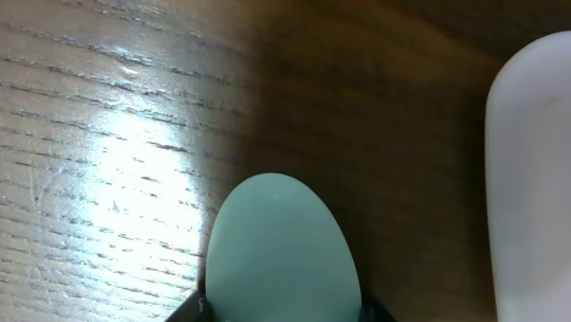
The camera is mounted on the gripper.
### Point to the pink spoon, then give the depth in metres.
I can't find the pink spoon in this picture.

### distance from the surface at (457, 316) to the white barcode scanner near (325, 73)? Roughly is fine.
This photo doesn't show any white barcode scanner.

